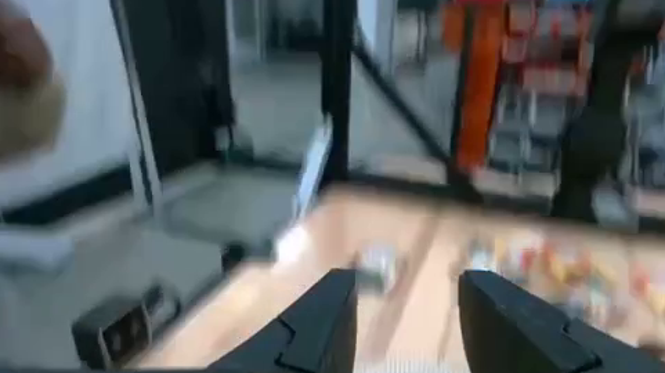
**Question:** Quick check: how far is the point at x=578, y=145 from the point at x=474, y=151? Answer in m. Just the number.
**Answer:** 1.993

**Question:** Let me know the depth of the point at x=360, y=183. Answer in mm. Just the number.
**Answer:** 705

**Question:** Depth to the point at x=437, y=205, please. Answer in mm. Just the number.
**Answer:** 661

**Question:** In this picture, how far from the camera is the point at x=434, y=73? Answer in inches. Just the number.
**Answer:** 100.8

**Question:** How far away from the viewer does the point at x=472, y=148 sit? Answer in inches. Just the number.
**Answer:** 98.1

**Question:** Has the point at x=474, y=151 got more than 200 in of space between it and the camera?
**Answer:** No.

